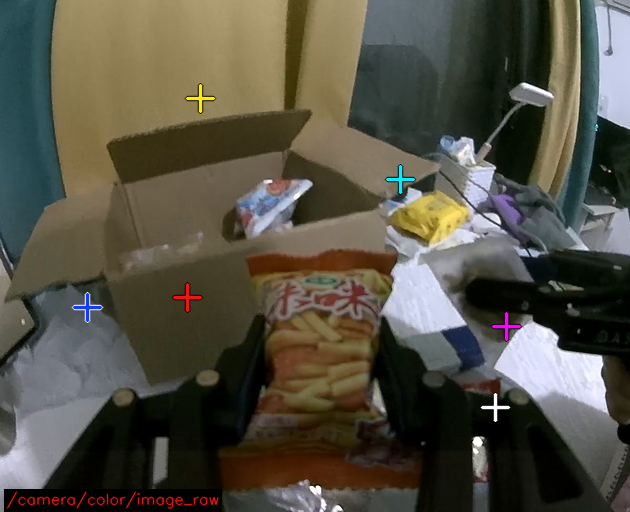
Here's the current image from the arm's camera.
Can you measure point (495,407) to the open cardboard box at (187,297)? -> About 7.8 inches.
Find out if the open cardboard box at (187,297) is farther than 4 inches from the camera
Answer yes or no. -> Yes.
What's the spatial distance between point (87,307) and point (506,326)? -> Straight line: 16.1 inches.
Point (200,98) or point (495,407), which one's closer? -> The closer one is point (495,407).
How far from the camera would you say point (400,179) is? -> 12.3 inches or so.
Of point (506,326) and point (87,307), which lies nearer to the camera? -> Looks like point (506,326).
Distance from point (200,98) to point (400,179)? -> It's about 10.7 inches.
